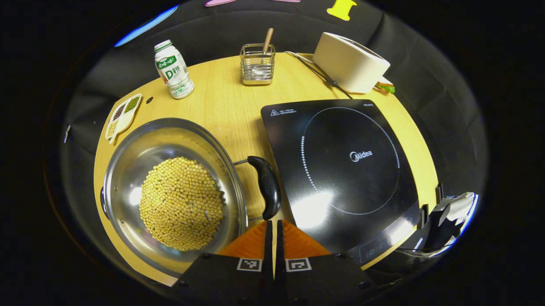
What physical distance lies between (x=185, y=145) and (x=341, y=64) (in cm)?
42.5

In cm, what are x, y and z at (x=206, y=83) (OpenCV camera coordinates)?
(-18.0, -22.1, 31.8)

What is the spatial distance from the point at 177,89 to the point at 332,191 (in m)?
0.398

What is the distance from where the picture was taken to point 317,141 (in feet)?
0.646

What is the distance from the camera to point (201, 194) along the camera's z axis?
205mm

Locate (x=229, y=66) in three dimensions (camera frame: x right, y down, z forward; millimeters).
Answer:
(-137, -315, 357)

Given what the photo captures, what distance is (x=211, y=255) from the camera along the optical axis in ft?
0.196

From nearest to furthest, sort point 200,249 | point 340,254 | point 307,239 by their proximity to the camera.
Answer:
1. point 340,254
2. point 307,239
3. point 200,249

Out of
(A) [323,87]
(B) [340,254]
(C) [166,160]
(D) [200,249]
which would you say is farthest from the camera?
(A) [323,87]

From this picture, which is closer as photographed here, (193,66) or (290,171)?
(290,171)

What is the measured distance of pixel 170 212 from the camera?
0.601ft

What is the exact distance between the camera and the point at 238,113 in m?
0.276

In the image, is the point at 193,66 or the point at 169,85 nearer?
the point at 169,85

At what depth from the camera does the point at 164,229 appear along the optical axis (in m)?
0.164

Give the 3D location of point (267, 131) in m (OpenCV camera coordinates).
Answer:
(-0.007, -0.035, 0.199)

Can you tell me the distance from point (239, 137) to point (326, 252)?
0.772 ft

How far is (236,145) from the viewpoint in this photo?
0.810ft

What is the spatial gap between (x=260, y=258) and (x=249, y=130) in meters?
0.233

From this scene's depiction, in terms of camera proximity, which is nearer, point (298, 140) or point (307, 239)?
point (307, 239)

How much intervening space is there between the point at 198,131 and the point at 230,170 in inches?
3.21

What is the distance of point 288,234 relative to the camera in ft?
0.334

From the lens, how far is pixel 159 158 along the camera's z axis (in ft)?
0.698
